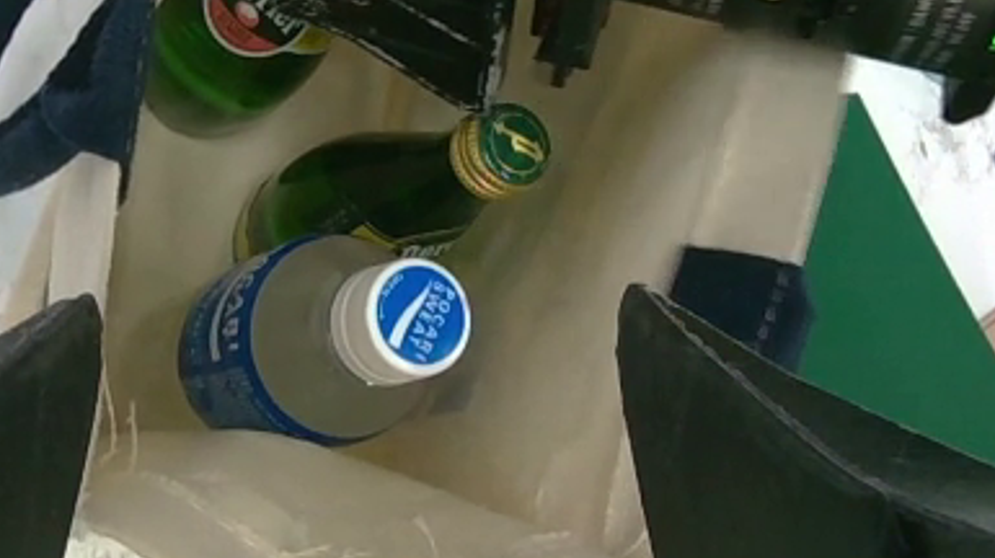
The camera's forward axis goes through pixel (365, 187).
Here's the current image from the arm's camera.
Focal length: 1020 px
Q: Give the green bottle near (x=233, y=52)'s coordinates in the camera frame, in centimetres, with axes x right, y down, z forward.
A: (-4.8, -4.8, 36.7)
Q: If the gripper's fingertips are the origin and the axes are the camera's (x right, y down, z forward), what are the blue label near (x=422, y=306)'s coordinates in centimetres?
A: (1.6, 1.1, 10.2)
